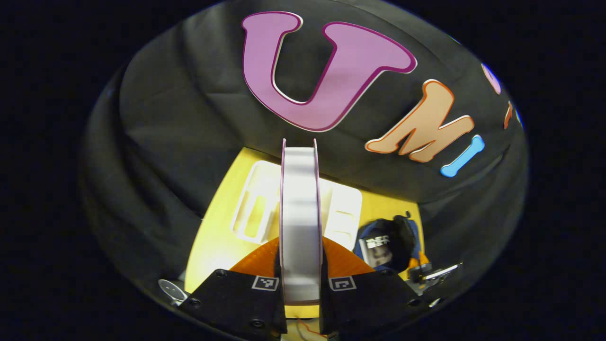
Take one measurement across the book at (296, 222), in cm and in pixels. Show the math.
True size: about 3.3 cm
Endpoints: (279, 223), (321, 221)
Size in the image = sqrt((321 - 279)^2 + (223 - 221)^2) = 42 px
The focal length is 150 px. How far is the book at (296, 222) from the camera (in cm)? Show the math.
Depth = focal length * true size / size in the image = 150 * 3.3 / 42 = 11.8 cm
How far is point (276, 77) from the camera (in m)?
0.25
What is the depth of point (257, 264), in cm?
8.3
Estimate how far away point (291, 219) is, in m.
0.12
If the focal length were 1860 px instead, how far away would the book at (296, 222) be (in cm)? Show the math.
Depth = focal length * true size / size in the image = 1860 * 3.3 / 42 = 146.1 cm
